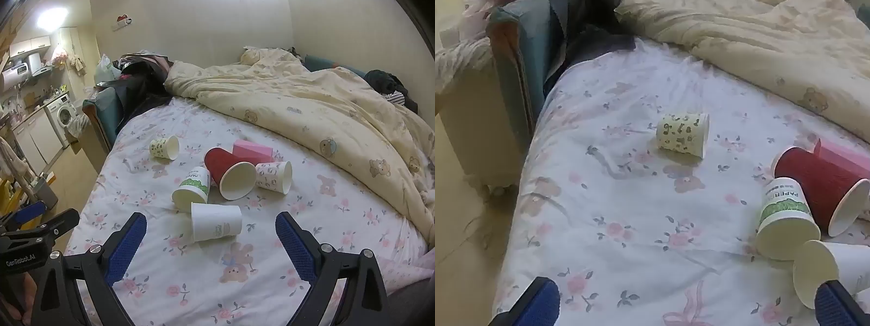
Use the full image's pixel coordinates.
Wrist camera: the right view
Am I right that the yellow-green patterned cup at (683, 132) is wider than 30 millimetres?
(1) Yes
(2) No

1

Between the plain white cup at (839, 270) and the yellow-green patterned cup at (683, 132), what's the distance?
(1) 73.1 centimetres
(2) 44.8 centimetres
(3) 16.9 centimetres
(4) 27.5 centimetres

4

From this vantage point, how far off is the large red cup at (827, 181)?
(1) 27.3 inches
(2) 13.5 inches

2

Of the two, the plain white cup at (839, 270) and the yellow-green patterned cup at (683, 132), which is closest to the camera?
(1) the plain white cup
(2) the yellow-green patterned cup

1

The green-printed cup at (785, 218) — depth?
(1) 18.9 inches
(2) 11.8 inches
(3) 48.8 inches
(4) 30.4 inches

2

